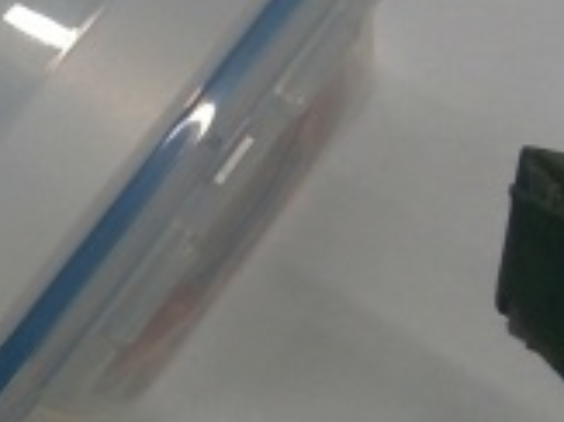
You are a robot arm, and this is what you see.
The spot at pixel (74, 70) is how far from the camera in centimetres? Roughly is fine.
11
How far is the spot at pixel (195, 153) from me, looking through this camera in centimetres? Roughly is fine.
11
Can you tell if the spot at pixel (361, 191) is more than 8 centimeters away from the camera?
Yes.
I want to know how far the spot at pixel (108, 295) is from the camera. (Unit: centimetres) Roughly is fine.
11
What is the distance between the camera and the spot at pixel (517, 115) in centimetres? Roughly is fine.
17
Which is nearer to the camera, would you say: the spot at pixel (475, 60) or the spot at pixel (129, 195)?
spot at pixel (129, 195)
